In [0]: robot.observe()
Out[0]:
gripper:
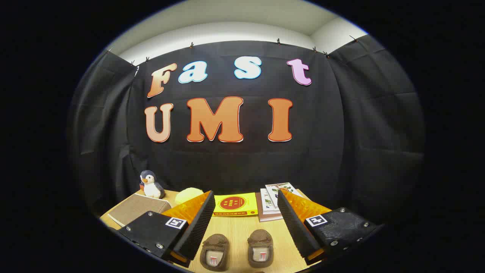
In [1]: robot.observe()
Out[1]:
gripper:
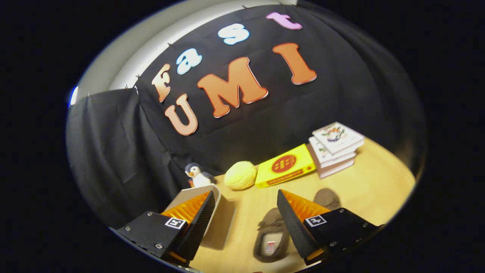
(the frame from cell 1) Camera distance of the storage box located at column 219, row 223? 0.310 m
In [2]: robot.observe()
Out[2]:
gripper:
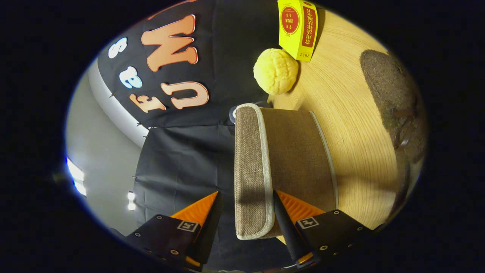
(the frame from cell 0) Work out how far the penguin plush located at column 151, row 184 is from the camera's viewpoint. 0.513 m
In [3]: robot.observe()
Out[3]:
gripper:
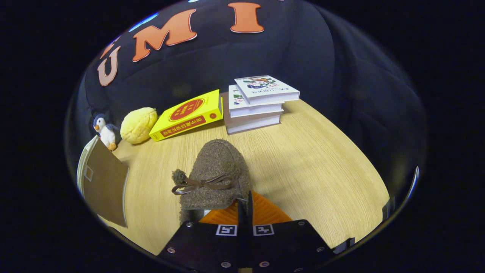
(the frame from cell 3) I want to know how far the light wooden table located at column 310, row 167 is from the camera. 0.231 m
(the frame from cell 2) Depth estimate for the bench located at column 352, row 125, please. 0.140 m
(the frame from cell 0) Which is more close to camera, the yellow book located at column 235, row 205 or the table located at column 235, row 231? the table
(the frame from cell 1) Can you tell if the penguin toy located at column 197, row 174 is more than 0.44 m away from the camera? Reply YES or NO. YES
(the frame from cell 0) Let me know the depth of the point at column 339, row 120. 0.758 m
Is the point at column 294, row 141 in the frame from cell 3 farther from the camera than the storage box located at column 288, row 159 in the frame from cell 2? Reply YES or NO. YES
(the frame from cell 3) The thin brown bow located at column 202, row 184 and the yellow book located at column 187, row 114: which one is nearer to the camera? the thin brown bow
